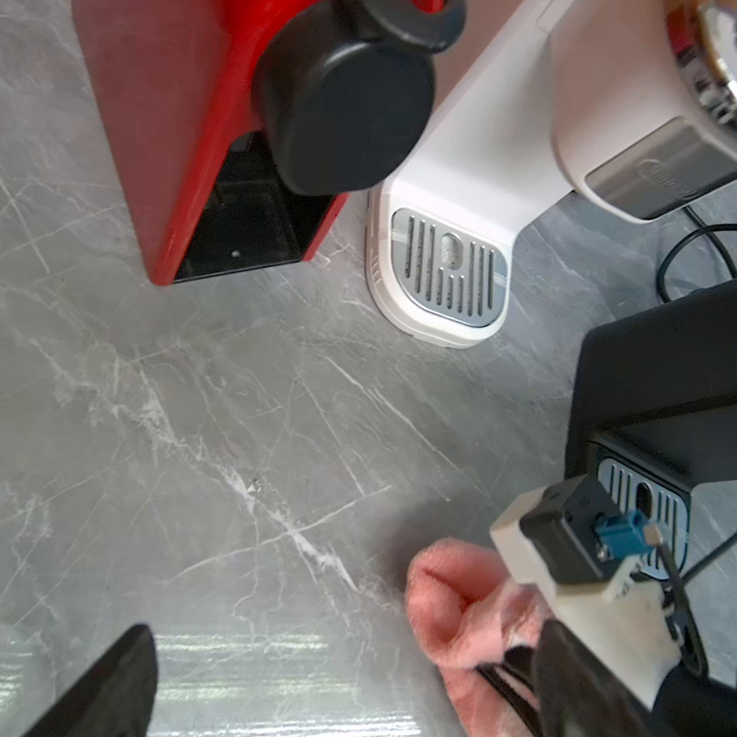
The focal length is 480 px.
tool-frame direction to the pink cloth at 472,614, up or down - down
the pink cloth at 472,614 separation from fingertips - 18.3 centimeters
